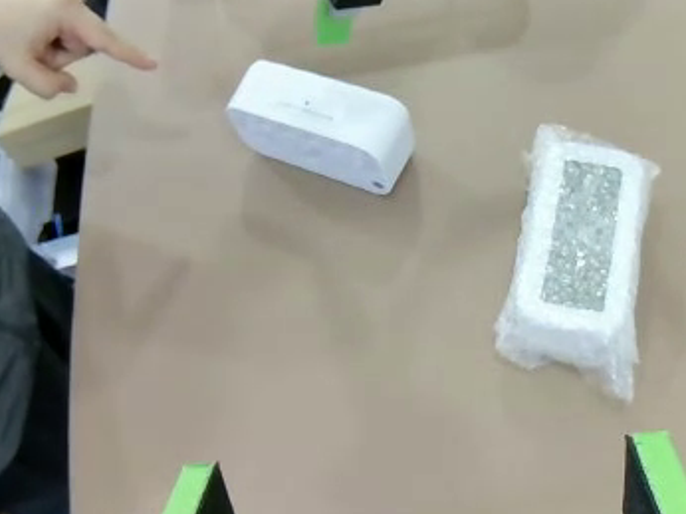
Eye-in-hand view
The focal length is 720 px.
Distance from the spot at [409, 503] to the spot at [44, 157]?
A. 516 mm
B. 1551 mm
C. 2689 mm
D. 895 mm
B.
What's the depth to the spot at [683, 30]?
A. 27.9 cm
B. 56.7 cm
B.
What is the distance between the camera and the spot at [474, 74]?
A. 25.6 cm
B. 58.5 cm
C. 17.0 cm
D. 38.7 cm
B.
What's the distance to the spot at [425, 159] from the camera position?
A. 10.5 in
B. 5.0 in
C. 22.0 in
C.
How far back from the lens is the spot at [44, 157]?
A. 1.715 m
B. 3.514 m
A.
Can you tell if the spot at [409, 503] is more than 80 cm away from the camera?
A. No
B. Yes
A.
